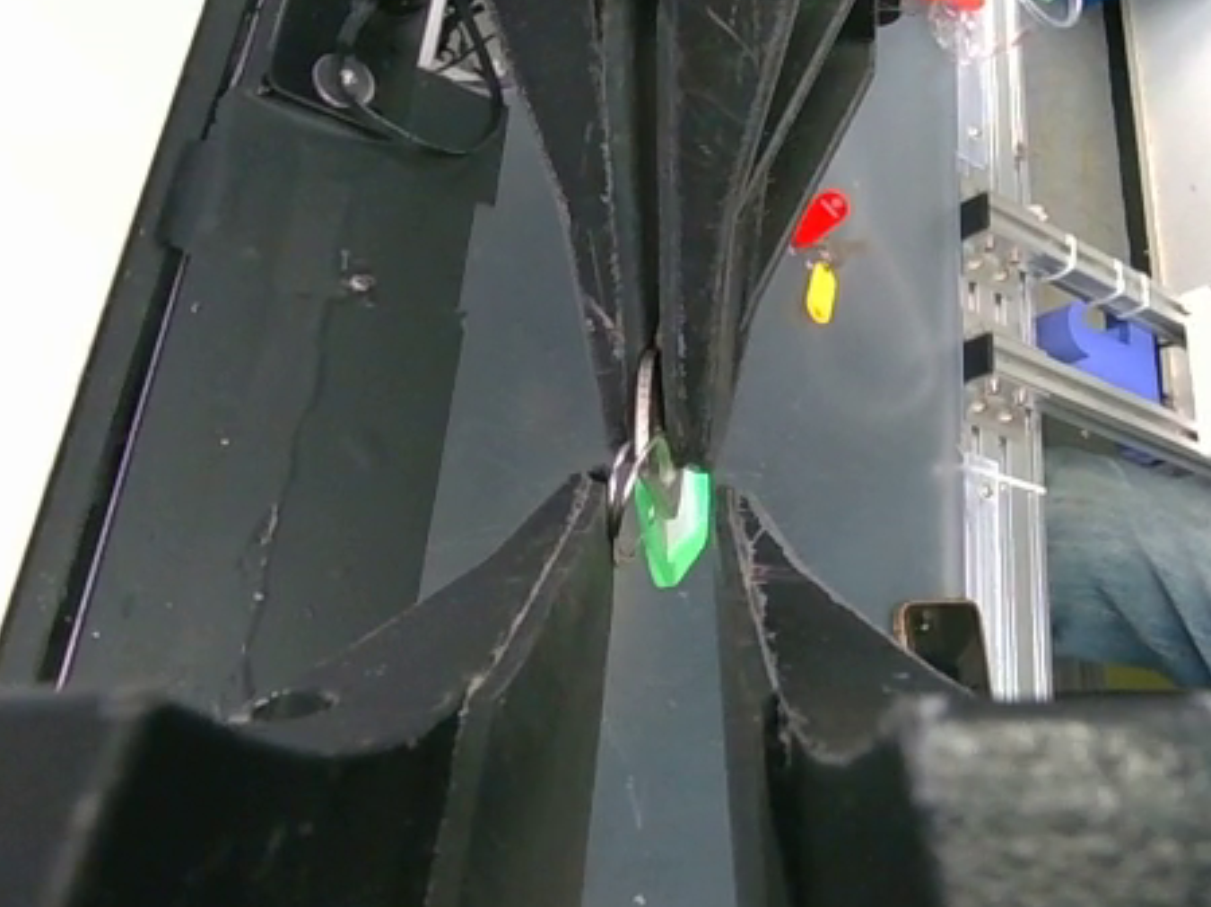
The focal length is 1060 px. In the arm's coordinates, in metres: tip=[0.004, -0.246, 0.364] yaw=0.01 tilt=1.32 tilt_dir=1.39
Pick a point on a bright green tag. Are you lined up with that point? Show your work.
Bright green tag: at (674, 542)
Spot straight below the gripper: (652, 502)
Gap right in the picture ~ 0.008 m
Gap up in the picture ~ -0.004 m
Picture right, in the arm's axes = (cos(yaw), sin(yaw)) = (cos(0.01), sin(0.01)) = (1.000, 0.010)
Picture up, in the arm's axes = (-sin(yaw), cos(yaw)) = (-0.010, 1.000)
Move = gap right * picture right + gap up * picture up = 0.008 * (1.000, 0.010) + (-0.004) * (-0.010, 1.000) = (0.008, -0.004) m
Target = tip + move = (0.004, -0.246) + (0.008, -0.004) = (0.012, -0.250) m
Distance to move = sqrt(0.008**2 + (-0.004)**2) = 0.009 m
Lined up (within 0.02 m)? 0.009 < 0.02, so yes
